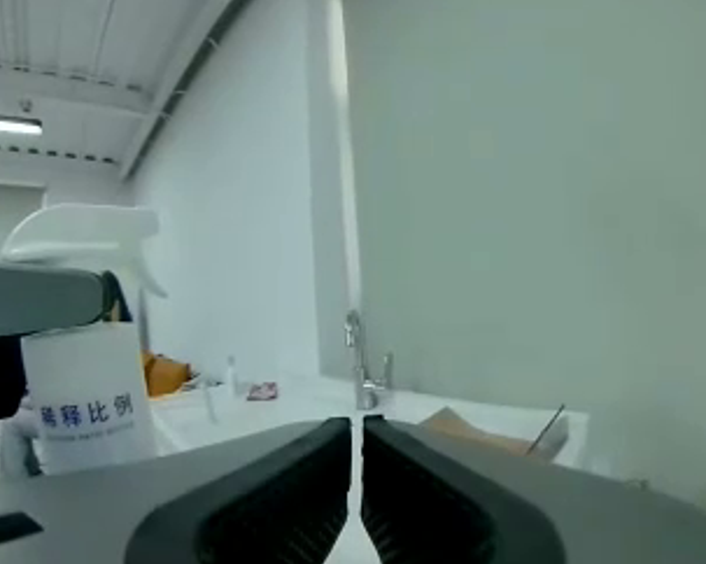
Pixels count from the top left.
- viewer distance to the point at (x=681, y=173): 55.0 cm
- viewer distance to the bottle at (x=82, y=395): 13.9 cm
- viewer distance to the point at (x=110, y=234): 17.1 cm
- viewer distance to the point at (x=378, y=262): 119.3 cm
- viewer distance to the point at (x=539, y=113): 76.3 cm
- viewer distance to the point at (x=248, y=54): 152.2 cm
